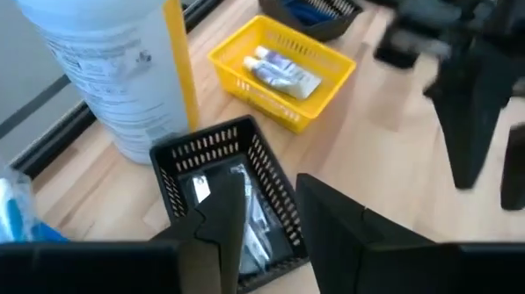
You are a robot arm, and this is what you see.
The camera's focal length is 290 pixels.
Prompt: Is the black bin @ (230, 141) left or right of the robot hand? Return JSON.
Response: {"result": "left"}

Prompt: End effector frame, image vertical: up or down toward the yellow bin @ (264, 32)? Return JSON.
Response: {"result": "up"}

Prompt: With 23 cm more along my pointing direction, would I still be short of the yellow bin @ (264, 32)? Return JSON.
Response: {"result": true}

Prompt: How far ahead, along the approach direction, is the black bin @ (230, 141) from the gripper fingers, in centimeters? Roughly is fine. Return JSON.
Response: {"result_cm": 20}

